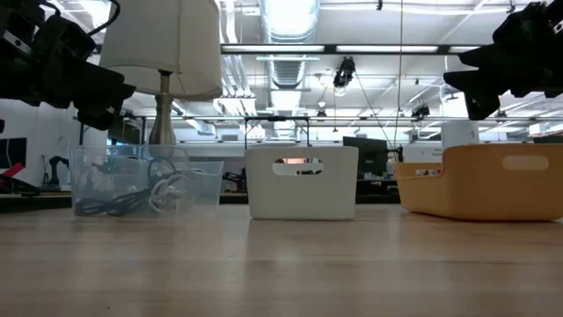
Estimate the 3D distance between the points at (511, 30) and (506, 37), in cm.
1.1
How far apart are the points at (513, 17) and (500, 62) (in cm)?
10.1
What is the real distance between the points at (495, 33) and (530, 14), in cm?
4.8
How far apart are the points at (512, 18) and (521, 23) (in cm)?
1.4
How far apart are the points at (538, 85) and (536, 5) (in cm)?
9.9
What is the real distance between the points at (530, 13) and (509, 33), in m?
0.03
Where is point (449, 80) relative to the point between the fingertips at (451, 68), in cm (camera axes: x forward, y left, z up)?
1.4, -0.5, -1.2
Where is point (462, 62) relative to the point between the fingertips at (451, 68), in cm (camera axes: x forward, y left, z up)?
-2.1, 0.0, 0.1
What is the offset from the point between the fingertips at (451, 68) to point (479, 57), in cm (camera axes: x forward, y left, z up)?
-2.7, -1.8, 0.4
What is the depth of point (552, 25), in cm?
35.3
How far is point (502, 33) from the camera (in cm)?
40.0
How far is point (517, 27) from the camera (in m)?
0.38
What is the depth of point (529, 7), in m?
0.37
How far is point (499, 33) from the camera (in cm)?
40.5
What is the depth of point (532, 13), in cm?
36.2
